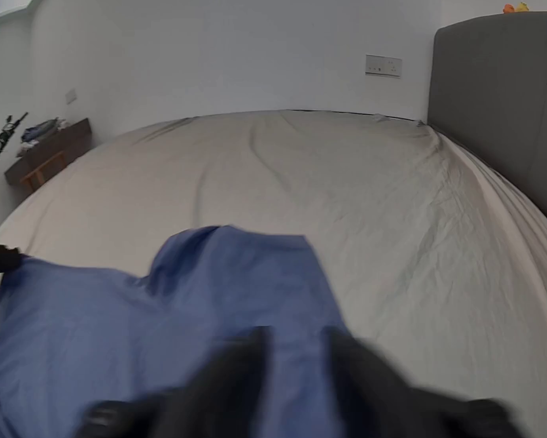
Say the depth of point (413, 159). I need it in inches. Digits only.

18.7

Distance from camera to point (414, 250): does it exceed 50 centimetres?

no

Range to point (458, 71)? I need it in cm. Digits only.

51.7

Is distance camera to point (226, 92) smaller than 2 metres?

yes

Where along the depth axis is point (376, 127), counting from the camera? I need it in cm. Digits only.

71.8

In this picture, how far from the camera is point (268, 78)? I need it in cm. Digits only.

98.4

